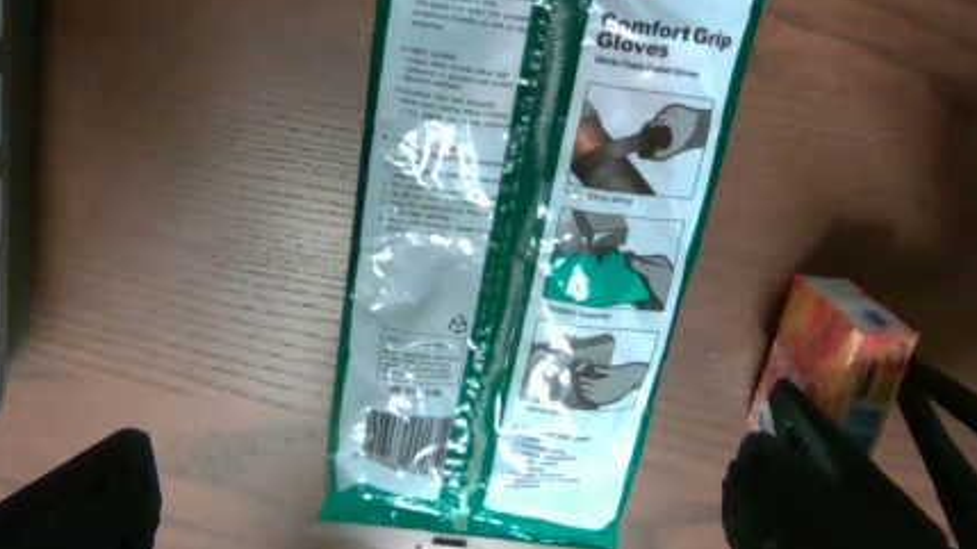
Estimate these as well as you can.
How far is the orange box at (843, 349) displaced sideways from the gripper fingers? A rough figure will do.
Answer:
Measured left/right from the fingertips, the orange box at (843, 349) sits 15 cm right.
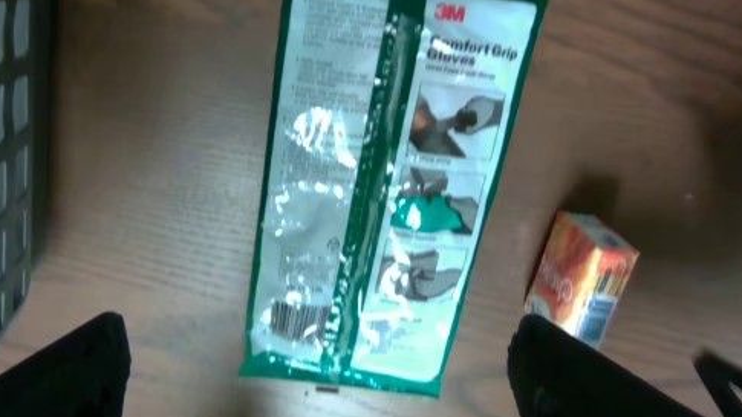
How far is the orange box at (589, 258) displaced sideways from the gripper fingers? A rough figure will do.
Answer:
Measured left/right from the fingertips, the orange box at (589, 258) sits 15 cm right.
